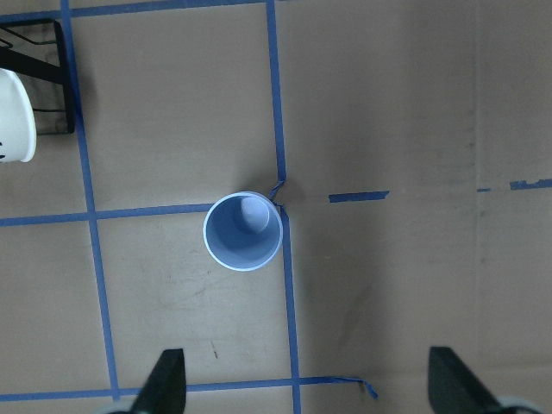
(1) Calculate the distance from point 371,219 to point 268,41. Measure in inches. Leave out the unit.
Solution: 9.7
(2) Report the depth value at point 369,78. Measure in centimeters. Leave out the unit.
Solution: 47.4
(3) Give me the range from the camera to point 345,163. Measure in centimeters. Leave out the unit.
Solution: 48.8
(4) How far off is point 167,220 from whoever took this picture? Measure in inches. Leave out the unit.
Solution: 19.7
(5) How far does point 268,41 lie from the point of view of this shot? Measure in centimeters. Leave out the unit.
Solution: 47.0
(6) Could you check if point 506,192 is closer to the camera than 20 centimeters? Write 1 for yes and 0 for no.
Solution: 0
